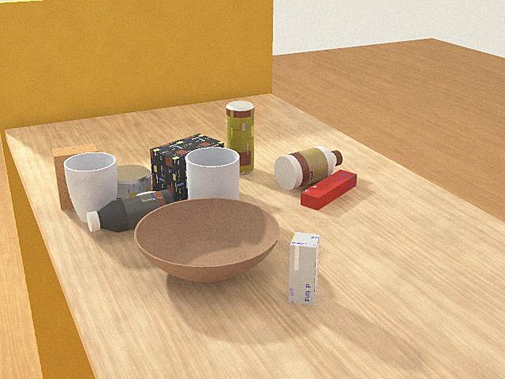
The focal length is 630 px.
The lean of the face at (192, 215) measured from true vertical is 39 deg.
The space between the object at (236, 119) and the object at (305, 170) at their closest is 6.2 centimetres.
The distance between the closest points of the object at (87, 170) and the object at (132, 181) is 3.1 centimetres.
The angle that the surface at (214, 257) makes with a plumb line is 90 deg.
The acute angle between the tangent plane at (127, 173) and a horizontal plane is 0 deg.
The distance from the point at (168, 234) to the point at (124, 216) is 8.2 centimetres.
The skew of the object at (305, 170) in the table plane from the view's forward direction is 54 deg.
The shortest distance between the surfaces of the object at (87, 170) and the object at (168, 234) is 10.5 centimetres.
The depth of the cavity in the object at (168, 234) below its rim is 5.1 centimetres.
